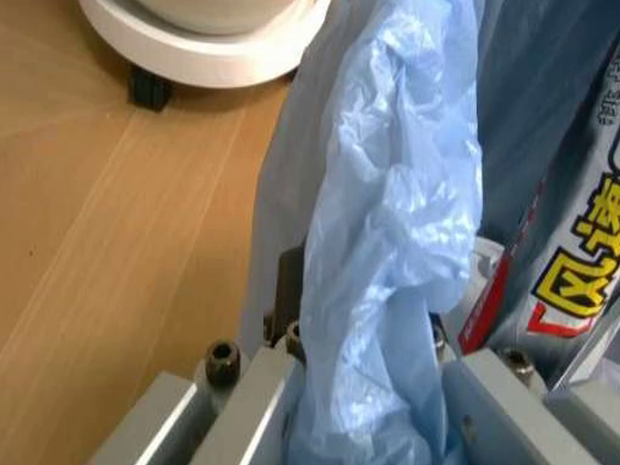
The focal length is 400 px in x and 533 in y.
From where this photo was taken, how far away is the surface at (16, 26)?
Roughly 602 mm.
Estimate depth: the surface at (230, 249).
Roughly 524 mm.
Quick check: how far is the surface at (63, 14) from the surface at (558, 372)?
Roughly 753 mm.
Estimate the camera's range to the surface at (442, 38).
Roughly 95 mm.
